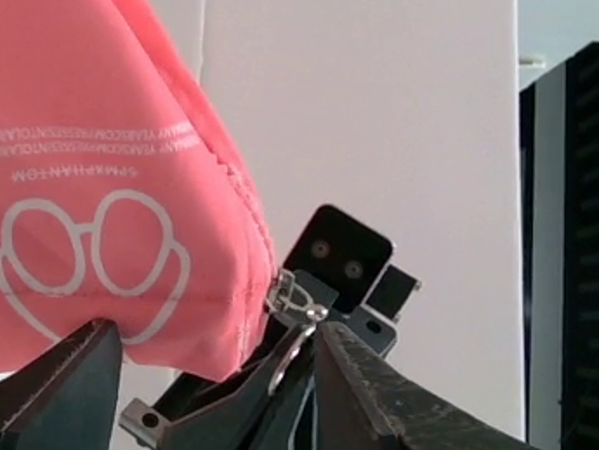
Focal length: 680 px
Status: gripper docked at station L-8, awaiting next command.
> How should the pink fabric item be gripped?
Pinch the fabric gently but firmly, keeping it clear of the metal parts so it doesn't snag.
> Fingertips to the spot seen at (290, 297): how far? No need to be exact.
approximately 0.13 m
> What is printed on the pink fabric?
A white glasses outline and lettering
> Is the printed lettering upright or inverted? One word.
Inverted
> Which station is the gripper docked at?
The gripper is docked at station L-8.
